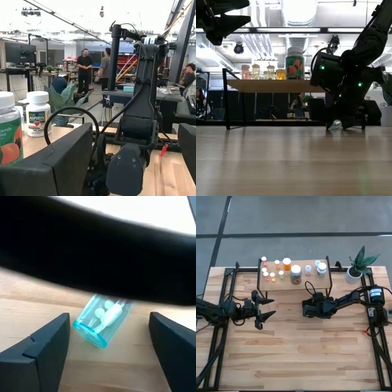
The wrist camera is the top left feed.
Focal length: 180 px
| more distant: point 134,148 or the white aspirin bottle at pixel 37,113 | white aspirin bottle at pixel 37,113 |
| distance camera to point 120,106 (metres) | 1.081 |
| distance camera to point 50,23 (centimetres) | 517.4 |
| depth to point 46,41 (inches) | 204.4 |
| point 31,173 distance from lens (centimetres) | 4.9 |
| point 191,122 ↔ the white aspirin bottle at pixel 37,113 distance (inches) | 30.1 |
